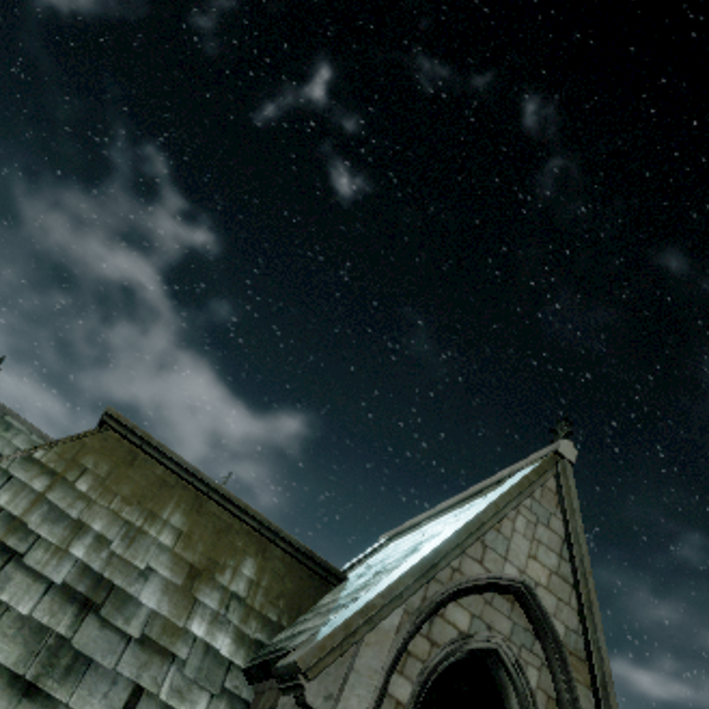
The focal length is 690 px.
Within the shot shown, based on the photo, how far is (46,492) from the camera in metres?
9.82

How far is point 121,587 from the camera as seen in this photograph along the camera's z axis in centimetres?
945

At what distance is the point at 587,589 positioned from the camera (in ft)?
34.3

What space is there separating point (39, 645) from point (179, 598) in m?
2.33

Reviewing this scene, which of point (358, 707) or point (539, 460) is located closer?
point (358, 707)

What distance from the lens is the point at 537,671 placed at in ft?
31.5

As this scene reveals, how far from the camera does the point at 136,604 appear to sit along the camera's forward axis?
940cm

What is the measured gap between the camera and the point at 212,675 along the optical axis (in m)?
9.31

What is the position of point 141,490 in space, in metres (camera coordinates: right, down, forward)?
(-3.60, 2.41, 11.15)

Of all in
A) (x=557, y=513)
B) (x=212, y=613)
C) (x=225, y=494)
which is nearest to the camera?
(x=212, y=613)

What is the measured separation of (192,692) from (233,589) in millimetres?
2060

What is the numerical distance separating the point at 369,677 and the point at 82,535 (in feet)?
15.2

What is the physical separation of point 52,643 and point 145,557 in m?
2.12

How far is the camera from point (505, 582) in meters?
9.99

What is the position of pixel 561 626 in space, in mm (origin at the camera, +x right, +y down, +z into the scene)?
(2955, 4059, 10006)

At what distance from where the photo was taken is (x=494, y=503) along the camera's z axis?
10415 millimetres

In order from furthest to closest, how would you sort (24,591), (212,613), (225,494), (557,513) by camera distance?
(225,494), (557,513), (212,613), (24,591)

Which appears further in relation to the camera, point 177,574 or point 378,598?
point 177,574

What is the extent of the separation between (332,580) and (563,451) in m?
4.67

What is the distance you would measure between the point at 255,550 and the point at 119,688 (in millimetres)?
3832

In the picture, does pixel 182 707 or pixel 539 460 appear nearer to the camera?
pixel 182 707

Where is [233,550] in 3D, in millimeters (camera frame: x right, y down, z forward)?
(-2099, 3506, 11483)

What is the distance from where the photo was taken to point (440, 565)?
30.7ft
